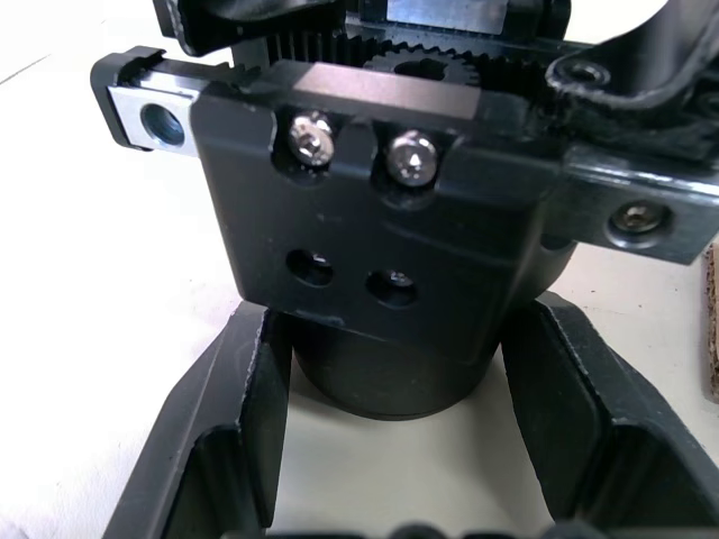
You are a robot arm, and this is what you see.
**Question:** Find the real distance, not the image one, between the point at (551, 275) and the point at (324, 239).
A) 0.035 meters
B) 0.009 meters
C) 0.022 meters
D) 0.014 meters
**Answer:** A

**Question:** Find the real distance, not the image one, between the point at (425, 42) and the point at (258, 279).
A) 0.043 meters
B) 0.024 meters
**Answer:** A

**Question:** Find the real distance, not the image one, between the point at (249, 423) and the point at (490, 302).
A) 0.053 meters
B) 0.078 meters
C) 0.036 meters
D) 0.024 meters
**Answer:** C

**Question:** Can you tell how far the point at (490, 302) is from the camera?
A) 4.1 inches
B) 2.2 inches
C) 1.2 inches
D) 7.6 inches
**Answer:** B

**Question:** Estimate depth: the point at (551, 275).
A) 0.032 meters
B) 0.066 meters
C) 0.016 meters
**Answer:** B

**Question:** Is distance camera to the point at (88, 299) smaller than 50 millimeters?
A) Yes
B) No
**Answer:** B

